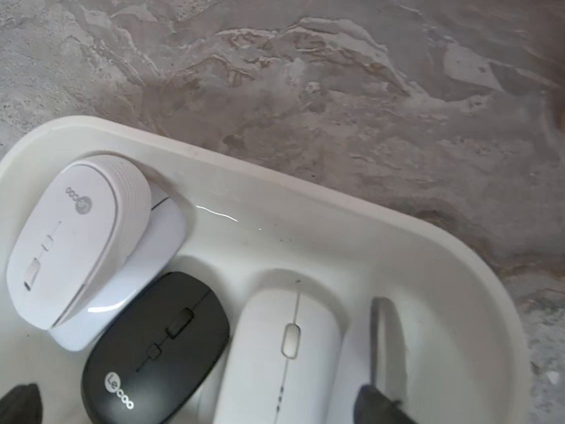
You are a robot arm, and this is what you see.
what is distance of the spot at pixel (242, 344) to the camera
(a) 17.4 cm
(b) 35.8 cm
(a)
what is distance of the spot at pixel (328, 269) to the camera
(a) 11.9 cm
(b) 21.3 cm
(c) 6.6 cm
(b)
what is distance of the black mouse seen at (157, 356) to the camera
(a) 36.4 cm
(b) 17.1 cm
(b)
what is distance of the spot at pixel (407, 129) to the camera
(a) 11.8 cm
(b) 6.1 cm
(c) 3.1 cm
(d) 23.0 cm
(d)
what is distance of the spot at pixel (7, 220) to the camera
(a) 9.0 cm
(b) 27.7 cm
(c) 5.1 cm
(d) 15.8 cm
(d)
